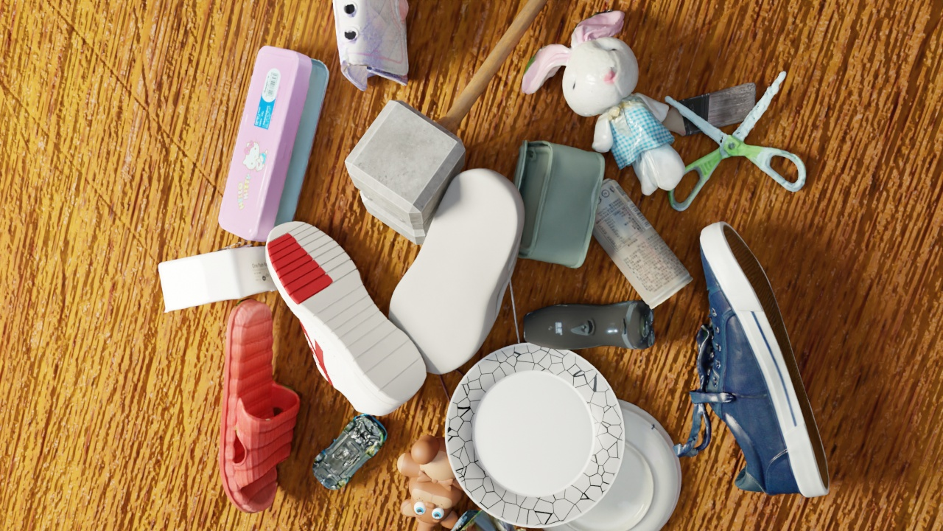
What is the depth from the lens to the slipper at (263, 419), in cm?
75.9
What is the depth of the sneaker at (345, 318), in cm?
75.1
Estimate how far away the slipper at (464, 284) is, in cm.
70.0
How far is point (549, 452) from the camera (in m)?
0.712
